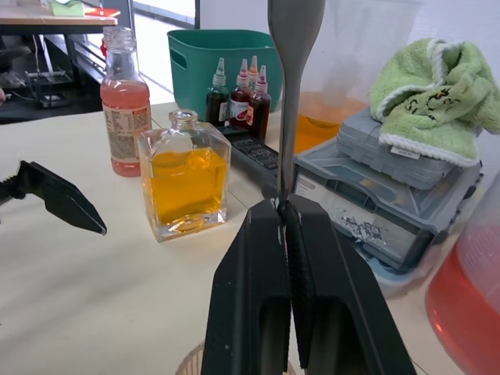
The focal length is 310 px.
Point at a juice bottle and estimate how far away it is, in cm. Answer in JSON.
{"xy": [123, 90], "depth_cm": 38.3}
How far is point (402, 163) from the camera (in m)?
0.314
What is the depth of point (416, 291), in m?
0.328
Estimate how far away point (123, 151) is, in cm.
41.8
